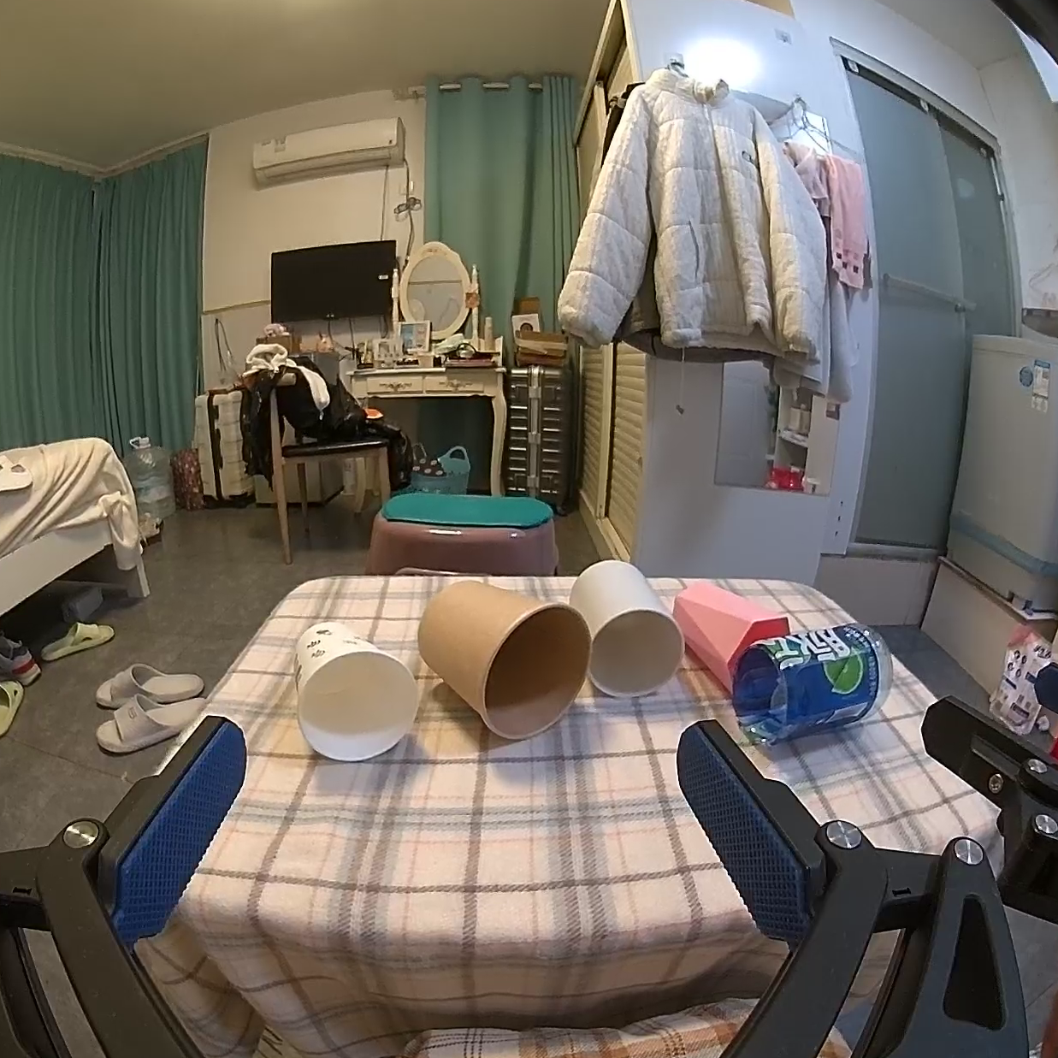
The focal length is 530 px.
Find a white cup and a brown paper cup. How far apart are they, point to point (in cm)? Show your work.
White cup: at (358, 699), depth: about 29.1 cm
Brown paper cup: at (515, 676), depth: about 36.5 cm
Offset across the image: about 9.7 cm
Depth offset = 36.5 - 29.1 = 7.4 cm
Straight-line distance = sqrt(offset across the image^2 + depth offset^2) = sqrt(9.7^2 + 7.4^2) = 12.2 cm
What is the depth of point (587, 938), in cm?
18.7
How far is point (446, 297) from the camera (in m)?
2.488
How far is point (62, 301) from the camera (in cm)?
236.8
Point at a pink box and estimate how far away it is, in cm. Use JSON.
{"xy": [719, 622], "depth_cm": 35.2}
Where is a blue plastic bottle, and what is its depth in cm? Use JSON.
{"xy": [800, 683], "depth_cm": 26.2}
